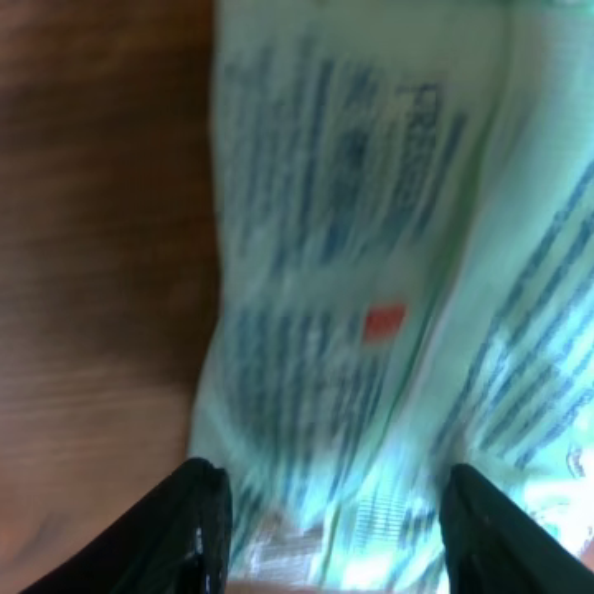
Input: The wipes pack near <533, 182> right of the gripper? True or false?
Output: true
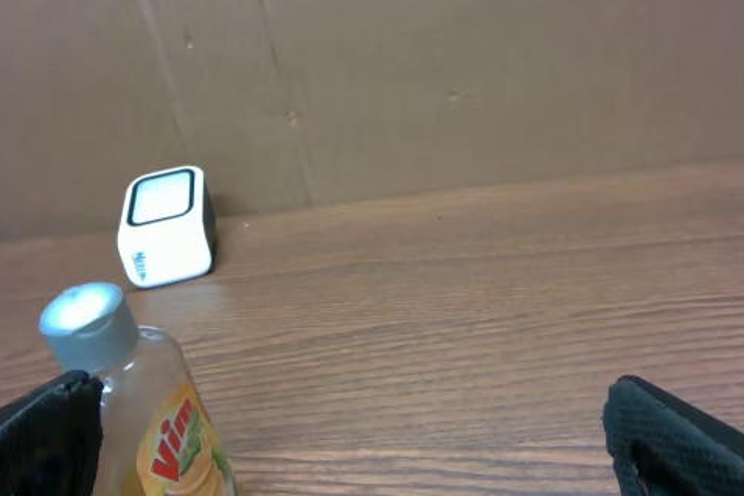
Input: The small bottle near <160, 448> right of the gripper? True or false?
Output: false
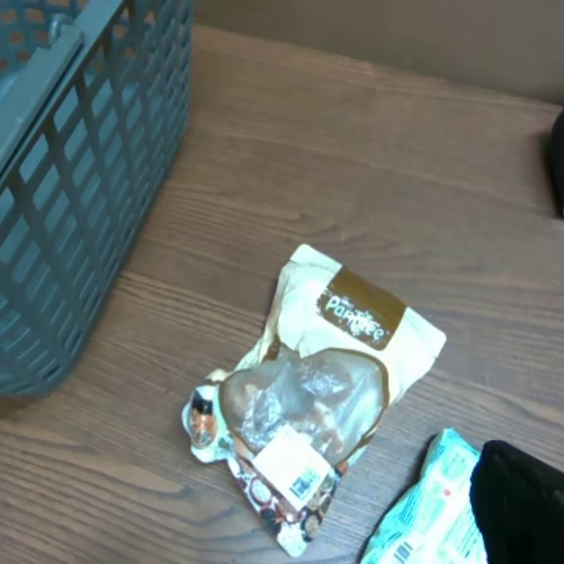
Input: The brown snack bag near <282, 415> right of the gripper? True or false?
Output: true
